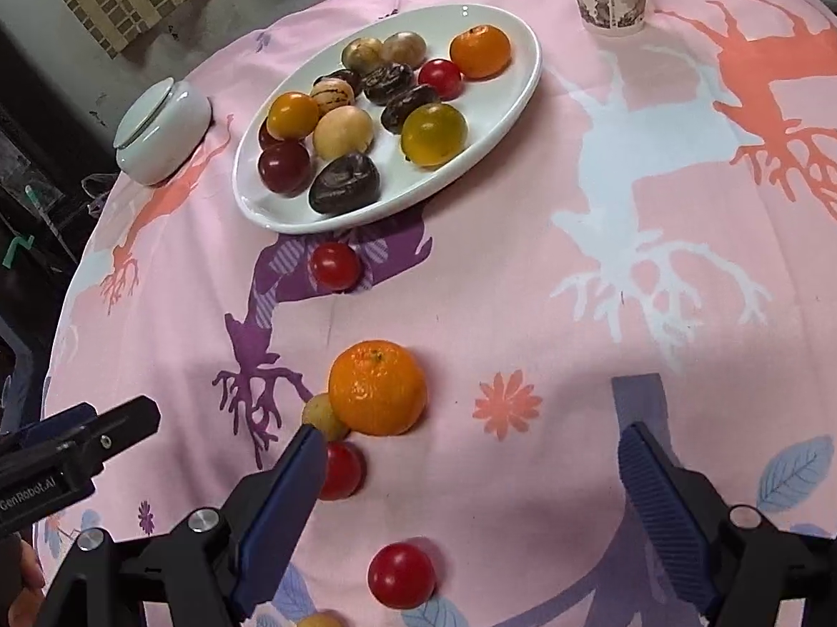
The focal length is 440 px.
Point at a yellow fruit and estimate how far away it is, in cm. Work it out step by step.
Location: (324, 415)
Edges: (310, 400), (336, 441)
Span in the image = √((336 − 310)² + (441 − 400)²) = 49 px
True span ≈ 2.4 cm
Depth = focal length × true span / span in the image = 440 × 2.4 / 49 = 21.6 cm
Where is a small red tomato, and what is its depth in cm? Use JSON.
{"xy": [403, 580], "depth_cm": 16.2}
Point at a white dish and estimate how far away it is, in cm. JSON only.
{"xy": [399, 177], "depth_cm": 27.7}
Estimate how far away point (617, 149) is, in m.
0.242
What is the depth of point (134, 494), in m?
0.249
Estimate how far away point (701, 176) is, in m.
0.216
